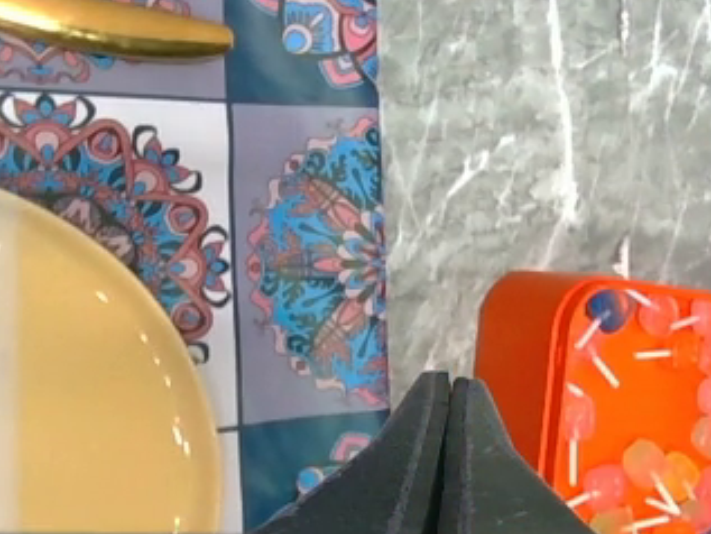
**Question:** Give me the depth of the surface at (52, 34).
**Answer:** 0.292 meters

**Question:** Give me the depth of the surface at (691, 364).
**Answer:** 0.414 meters

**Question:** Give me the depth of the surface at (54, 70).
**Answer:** 0.296 meters

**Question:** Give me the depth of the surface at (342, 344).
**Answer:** 0.336 meters

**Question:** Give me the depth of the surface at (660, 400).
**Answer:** 0.407 meters

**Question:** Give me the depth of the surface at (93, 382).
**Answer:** 0.297 meters

